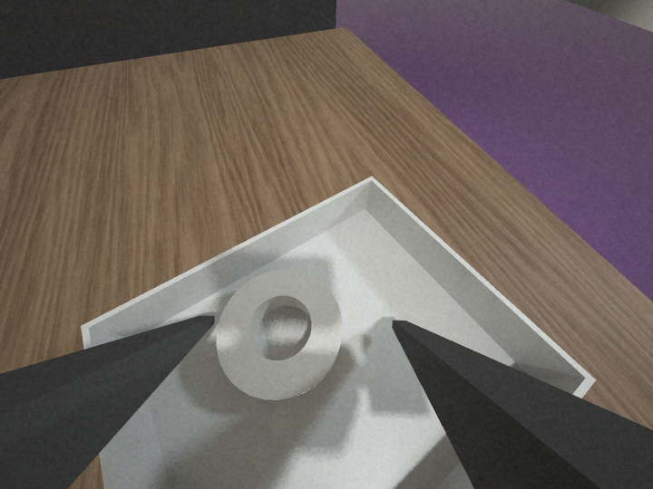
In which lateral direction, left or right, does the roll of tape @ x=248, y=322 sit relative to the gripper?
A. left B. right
A. left
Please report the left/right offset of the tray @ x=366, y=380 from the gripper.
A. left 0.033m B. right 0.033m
B. right 0.033m
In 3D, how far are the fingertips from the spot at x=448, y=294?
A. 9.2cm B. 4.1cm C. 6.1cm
A. 9.2cm
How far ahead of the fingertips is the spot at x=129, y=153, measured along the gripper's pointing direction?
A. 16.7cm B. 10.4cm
B. 10.4cm
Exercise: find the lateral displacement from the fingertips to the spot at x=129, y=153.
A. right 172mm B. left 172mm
B. left 172mm
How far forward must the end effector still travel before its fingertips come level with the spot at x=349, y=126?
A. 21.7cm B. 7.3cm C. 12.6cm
C. 12.6cm
